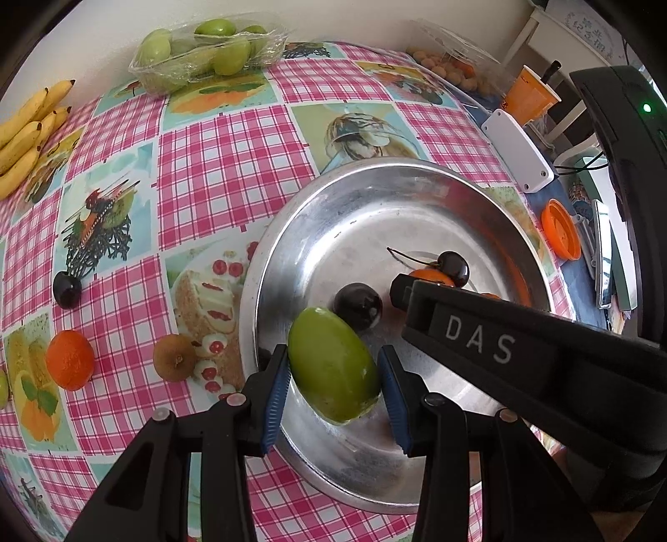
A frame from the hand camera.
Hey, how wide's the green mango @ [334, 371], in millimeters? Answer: 34 millimeters.
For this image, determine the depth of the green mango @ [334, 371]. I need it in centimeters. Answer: 9.7 centimeters.
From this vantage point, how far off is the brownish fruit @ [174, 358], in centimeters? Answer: 11.1 centimeters.
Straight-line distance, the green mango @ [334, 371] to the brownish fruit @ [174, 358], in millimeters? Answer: 84 millimeters.
